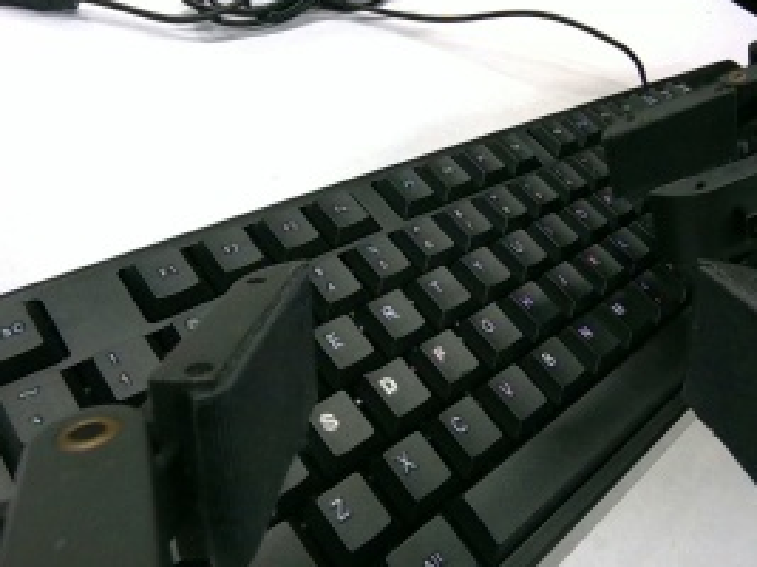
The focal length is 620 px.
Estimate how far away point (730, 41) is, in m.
0.482
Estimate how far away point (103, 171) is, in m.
0.209
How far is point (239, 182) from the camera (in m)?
0.224
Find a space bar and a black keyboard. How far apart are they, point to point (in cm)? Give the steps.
Space bar: at (517, 491), depth ≈ 15.4 cm
Black keyboard: at (500, 299), depth ≈ 20.1 cm
Offset across the image ≈ 4.5 cm
Depth offset = 20.1 − 15.4 = 4.7 cm
Straight-line distance = √(offset across the image² + depth offset²) = √(4.5² + 4.7²) = 6.5 cm
